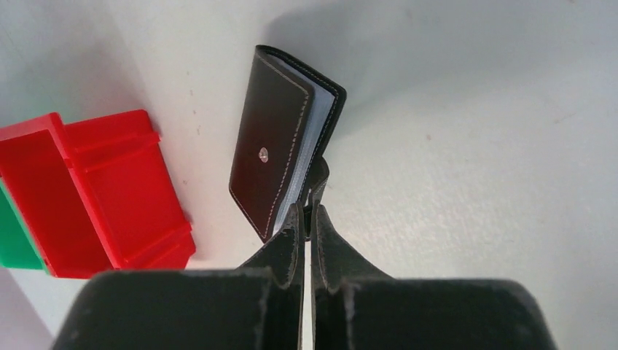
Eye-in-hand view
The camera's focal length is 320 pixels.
Question: Relative to the camera, is the surface at column 552, row 212 farther off than the surface at column 66, row 257?
A) Yes B) No
Answer: B

Question: Is the surface at column 33, row 67 set back farther from the camera than the surface at column 136, row 234?
A) No B) Yes
Answer: B

Question: From this vantage point, how far off is the surface at column 528, row 262?
A) 0.186 m B) 0.302 m
Answer: A

Question: Taking depth into account, what's the distance between the surface at column 329, row 14 and the surface at column 33, row 67?
A) 0.164 m B) 0.114 m C) 0.337 m D) 0.235 m
Answer: C

Question: the surface at column 254, row 207 further than 0.1 m from cam
A) Yes B) No
Answer: A

Question: Estimate depth: the surface at column 329, row 14.
A) 0.060 m B) 0.185 m C) 0.325 m D) 0.105 m
Answer: B

Question: Give the 3D distance separating the surface at column 528, row 262 and the surface at column 66, row 257.
A) 0.102 m B) 0.199 m C) 0.053 m D) 0.388 m
Answer: D

